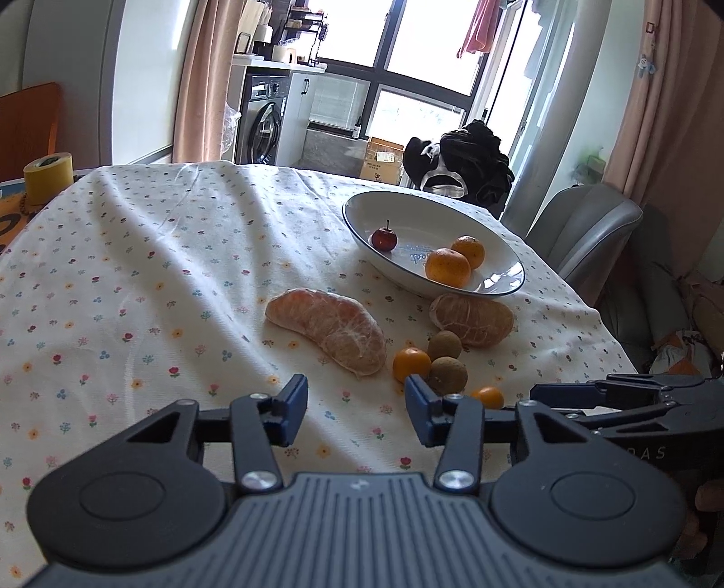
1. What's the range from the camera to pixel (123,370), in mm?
171
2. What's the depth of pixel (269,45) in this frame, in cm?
150.9
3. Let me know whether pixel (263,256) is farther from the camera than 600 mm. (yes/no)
No.
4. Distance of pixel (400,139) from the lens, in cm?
267.2
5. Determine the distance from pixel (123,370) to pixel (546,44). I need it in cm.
192.0
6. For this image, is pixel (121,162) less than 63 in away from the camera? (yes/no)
Yes.
